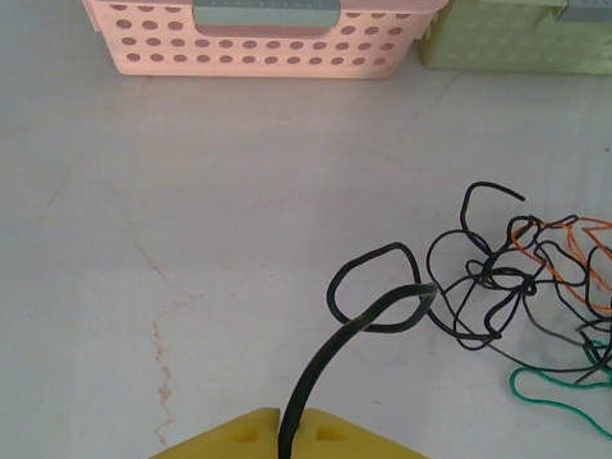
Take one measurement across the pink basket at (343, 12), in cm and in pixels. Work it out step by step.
True size ≈ 19.6 cm
Edges: (86, 10), (440, 10)
Size in pixels = 440 - 86 = 354 px
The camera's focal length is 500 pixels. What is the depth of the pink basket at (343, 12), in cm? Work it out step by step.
Distance from the camera = focal length * true size / size in pixels = 500 * 19.6 / 354 = 27.7 cm
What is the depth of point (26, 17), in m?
0.347
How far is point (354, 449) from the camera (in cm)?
7.4
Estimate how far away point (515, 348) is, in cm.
30.7
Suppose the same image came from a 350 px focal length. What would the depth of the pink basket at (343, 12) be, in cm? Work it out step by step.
Distance from the camera = focal length * true size / size in pixels = 350 * 19.6 / 354 = 19.4 cm
